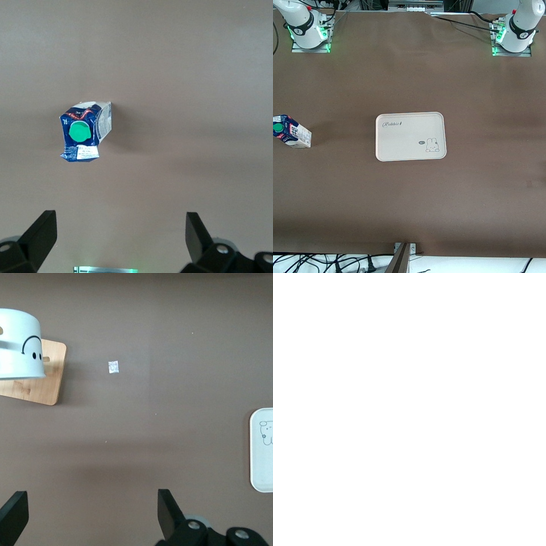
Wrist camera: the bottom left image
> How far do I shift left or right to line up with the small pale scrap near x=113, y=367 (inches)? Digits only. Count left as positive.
-0.9
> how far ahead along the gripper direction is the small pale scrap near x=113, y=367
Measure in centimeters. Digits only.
41.1
